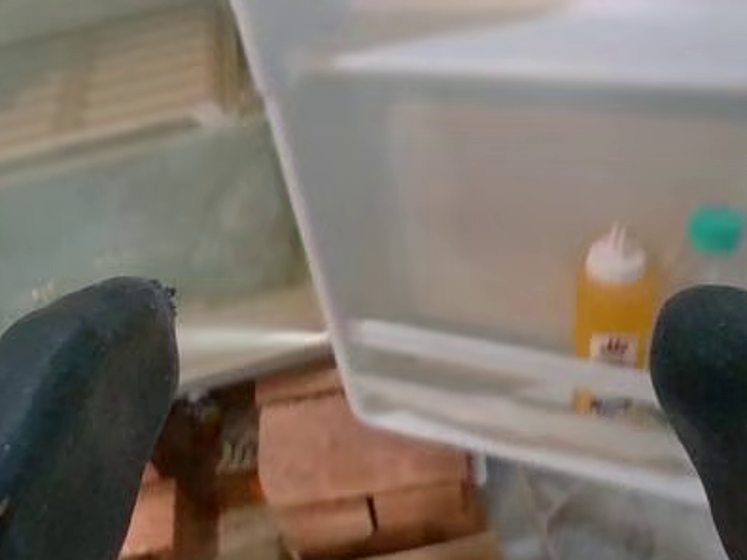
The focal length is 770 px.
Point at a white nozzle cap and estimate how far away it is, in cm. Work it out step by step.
Position in the image: (615, 260)
Opposite edges: (596, 240), (632, 282)
Size in pixels = sqrt((632 - 596)^2 + (282 - 240)^2) = 55 px
Physical size ≈ 3.8 cm
Distance from the camera = focal length * physical size / size in pixels = 770 * 3.8 / 55 = 53.2 cm
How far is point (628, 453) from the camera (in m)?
0.604
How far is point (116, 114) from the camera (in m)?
0.729
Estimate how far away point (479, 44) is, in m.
0.442
